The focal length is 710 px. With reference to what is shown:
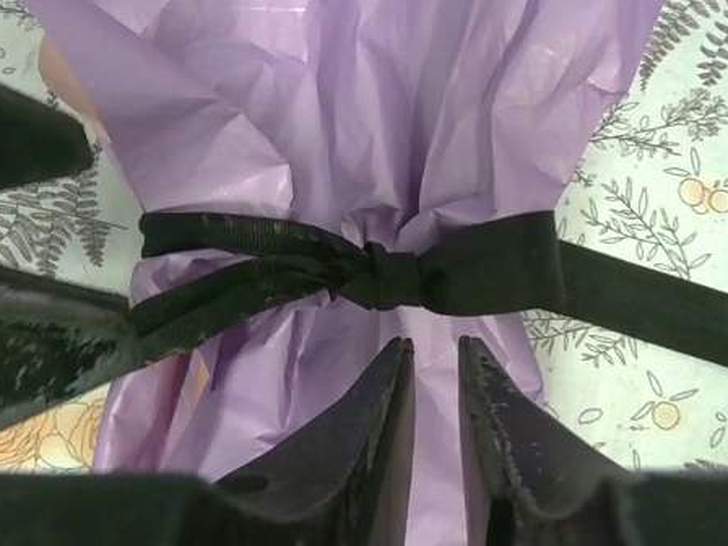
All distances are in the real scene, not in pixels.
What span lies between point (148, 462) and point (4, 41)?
16.7 centimetres

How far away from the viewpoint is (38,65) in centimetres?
26.2

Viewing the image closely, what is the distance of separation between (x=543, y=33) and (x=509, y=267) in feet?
0.218

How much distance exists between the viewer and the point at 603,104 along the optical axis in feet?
0.639

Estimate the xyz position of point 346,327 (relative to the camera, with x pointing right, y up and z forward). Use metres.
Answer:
(-0.004, -0.016, 0.206)

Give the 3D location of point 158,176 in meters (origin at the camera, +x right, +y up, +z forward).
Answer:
(-0.054, 0.026, 0.193)

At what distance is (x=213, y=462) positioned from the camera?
7.87 inches

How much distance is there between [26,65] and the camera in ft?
0.870

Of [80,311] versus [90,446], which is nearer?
[80,311]

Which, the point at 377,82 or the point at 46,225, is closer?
the point at 377,82

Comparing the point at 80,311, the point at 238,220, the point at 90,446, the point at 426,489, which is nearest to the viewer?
the point at 80,311

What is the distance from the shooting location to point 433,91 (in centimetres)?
19.0

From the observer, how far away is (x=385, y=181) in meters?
0.192

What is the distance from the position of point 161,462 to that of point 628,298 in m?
0.155

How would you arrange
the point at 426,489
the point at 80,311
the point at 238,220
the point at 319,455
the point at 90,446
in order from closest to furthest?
the point at 319,455 < the point at 80,311 < the point at 238,220 < the point at 426,489 < the point at 90,446

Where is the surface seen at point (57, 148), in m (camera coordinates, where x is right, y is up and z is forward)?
(-0.064, 0.026, 0.156)

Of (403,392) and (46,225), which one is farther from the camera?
(46,225)

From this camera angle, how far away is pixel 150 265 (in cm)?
19.1

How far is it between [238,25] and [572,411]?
0.164 meters

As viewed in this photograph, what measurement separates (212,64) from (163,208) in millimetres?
50

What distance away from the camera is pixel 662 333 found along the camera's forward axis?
230mm

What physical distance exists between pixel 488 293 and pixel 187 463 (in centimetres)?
9.6

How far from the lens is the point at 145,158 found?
193 millimetres
